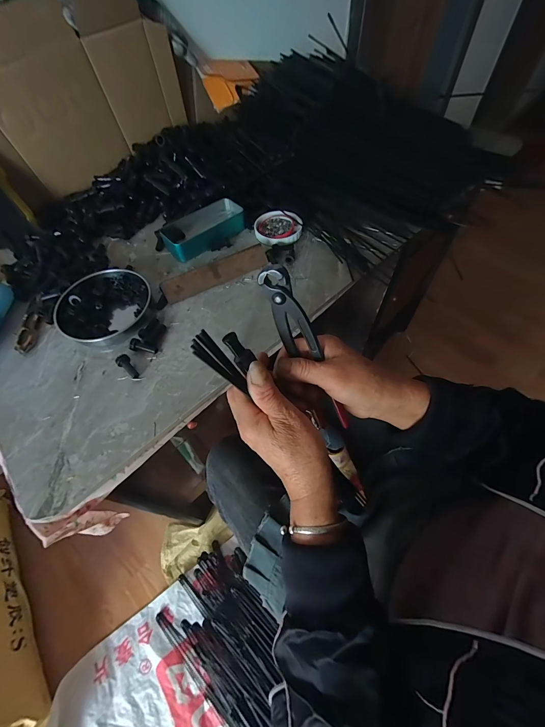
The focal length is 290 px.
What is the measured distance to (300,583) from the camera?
22.2cm

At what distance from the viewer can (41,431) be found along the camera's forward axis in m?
0.372

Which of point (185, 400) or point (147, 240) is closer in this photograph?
point (185, 400)

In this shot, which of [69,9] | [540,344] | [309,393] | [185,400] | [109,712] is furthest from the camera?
[540,344]

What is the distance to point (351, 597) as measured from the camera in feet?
0.717

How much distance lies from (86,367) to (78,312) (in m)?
0.093

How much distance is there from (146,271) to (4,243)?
318 millimetres

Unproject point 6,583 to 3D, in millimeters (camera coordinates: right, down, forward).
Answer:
(-793, 656, 875)

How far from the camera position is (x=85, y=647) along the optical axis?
854mm

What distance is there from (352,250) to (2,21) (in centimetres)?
66.6

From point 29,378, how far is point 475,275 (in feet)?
6.175

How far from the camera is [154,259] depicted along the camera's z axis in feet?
1.781

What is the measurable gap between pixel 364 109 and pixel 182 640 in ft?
4.640

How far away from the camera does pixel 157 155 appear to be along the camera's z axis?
64.9 centimetres

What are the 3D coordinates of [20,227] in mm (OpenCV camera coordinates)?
(-507, -274, 591)

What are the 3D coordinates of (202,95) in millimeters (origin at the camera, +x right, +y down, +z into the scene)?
(-168, -644, 706)

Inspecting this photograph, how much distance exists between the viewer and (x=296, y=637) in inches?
8.38

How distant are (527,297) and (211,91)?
1.786 meters

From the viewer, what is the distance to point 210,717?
766 mm

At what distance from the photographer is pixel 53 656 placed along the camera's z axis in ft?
2.759

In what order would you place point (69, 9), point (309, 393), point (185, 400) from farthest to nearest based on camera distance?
point (69, 9) > point (185, 400) > point (309, 393)

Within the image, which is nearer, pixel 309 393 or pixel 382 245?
pixel 309 393

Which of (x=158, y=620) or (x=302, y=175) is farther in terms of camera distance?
(x=158, y=620)
